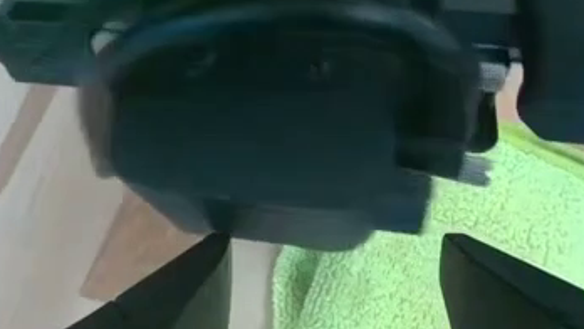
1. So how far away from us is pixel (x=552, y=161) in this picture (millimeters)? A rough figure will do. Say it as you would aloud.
two hundred seventy-three millimetres
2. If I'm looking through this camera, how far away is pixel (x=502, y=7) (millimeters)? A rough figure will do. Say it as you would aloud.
one hundred forty-two millimetres
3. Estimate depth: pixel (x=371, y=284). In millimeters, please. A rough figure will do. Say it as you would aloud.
two hundred thirty-three millimetres
